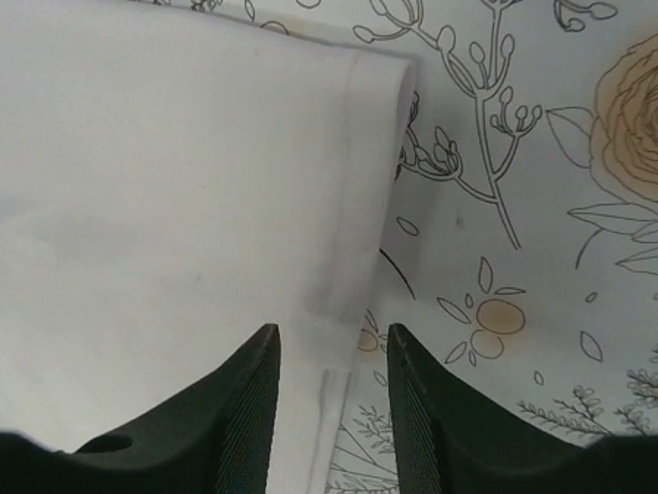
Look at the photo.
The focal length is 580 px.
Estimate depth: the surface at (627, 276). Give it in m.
0.138
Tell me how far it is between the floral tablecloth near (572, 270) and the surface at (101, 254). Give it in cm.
15.3
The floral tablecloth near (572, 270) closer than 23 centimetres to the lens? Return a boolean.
true
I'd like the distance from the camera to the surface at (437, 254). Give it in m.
0.155
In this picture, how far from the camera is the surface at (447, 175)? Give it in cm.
14.4
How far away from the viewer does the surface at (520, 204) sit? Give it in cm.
14.0
